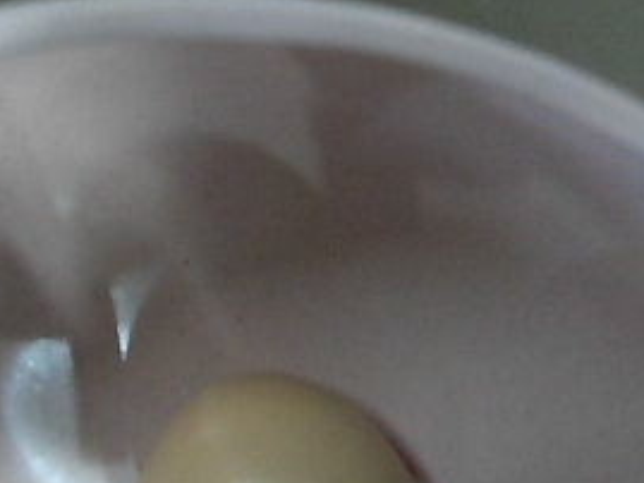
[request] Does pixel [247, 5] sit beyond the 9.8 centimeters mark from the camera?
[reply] yes
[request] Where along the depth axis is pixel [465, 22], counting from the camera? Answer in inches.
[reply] 6 inches
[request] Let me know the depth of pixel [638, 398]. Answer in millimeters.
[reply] 175 millimeters
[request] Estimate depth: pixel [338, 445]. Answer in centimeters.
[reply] 15 centimeters
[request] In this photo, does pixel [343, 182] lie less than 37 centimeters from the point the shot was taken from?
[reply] yes
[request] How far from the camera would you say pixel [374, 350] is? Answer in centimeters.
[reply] 16 centimeters
